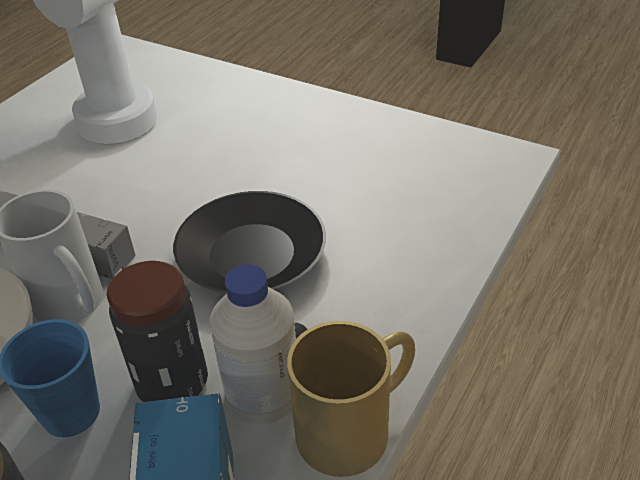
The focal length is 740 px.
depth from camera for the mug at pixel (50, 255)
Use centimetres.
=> about 63.0 cm
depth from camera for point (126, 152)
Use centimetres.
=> about 88.6 cm
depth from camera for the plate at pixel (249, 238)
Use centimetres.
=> about 75.7 cm
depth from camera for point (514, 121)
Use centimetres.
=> about 201.8 cm
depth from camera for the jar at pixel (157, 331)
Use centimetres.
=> about 54.3 cm
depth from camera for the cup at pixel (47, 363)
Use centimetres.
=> about 60.2 cm
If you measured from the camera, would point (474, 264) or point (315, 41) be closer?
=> point (474, 264)
